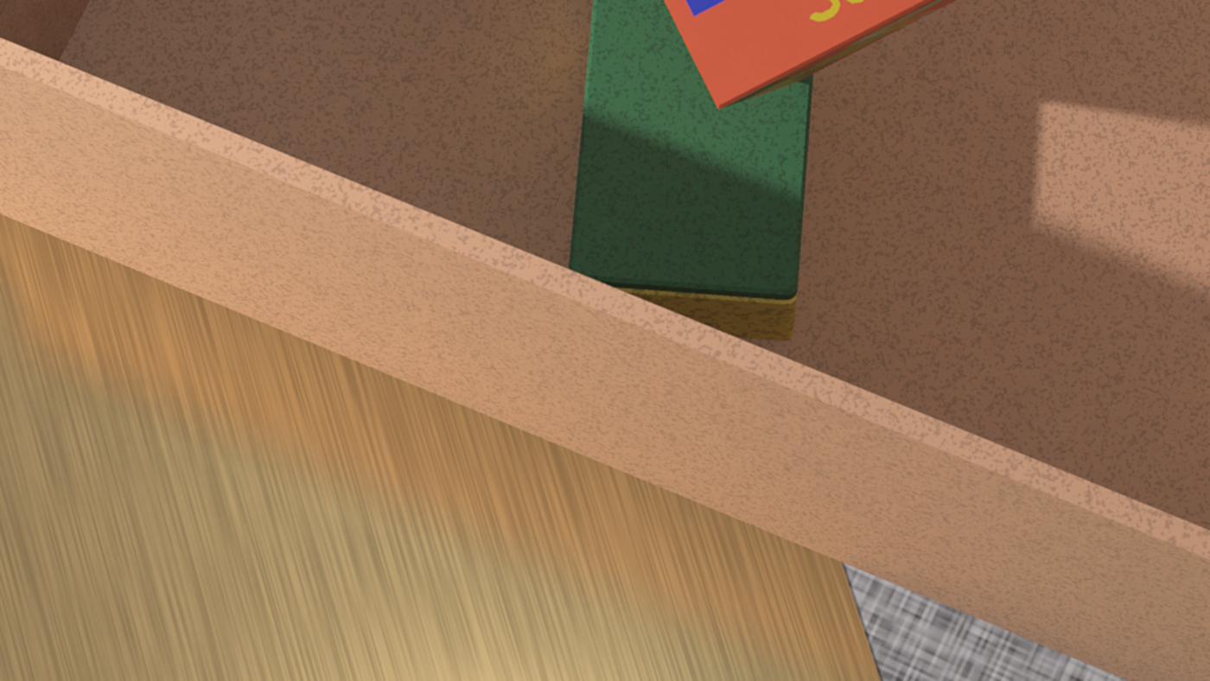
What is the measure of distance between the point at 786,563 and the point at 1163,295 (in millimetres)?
121

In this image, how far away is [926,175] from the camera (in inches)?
42.36

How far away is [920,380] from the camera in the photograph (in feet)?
3.47

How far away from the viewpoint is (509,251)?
3.104 ft

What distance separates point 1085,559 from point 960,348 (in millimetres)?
115

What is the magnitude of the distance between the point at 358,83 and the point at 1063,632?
0.24m

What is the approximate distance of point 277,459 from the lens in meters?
1.06

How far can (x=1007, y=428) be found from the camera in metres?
1.05

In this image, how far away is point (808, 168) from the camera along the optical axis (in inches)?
42.40

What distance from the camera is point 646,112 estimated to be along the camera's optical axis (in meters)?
1.04

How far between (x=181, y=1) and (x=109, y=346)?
0.10m

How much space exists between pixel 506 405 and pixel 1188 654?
0.18m

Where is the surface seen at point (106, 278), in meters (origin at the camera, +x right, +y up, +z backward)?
(-0.129, 0.016, -1.073)

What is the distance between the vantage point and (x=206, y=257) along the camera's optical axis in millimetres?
1036

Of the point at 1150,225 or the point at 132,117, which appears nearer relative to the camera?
the point at 132,117

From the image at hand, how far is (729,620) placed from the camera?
1.04m

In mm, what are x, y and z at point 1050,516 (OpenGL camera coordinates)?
(101, -40, -940)

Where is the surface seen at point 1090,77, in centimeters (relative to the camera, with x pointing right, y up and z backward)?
(12.7, 6.9, -108.4)

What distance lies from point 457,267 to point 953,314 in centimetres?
16.4

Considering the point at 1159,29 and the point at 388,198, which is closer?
the point at 388,198
